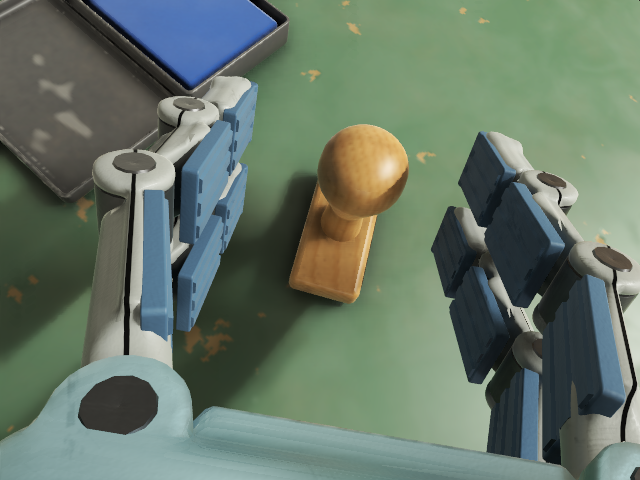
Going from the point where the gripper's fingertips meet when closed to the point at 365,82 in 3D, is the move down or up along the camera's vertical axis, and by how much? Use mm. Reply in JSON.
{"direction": "up", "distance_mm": 73}

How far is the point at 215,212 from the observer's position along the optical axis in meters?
0.142

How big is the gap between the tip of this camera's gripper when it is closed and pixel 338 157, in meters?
0.017

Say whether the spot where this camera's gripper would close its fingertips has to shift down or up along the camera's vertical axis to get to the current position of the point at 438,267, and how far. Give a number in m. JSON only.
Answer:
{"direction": "down", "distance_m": 0.022}

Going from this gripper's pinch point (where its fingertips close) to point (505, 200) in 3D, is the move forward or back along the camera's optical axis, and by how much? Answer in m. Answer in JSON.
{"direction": "back", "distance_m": 0.025}

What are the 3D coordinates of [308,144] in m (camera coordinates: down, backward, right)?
(-0.048, -0.242, -0.006)

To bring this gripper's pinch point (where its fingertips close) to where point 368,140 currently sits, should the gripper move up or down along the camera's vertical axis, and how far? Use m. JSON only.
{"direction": "up", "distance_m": 0.019}

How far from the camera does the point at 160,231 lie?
0.256ft

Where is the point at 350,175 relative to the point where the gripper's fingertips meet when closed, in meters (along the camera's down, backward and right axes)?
(-0.008, -0.006, 0.000)

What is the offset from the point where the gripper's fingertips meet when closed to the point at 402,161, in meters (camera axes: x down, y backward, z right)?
(-0.013, -0.011, 0.017)

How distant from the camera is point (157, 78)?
23.6cm

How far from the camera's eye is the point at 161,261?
0.236 feet

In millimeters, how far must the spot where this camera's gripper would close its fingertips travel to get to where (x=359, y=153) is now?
17

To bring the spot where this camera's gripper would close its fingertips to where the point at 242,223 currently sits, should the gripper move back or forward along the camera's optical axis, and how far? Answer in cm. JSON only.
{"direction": "forward", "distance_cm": 7.3}

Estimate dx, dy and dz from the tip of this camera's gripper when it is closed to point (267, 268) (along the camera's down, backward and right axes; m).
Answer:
(0.025, -0.067, -0.034)

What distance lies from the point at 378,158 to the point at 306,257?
63 mm

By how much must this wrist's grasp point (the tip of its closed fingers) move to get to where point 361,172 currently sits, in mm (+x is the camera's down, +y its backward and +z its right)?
(-9, -6, 3)

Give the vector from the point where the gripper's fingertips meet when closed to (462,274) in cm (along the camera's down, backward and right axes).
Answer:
(2.3, -0.1, 3.4)
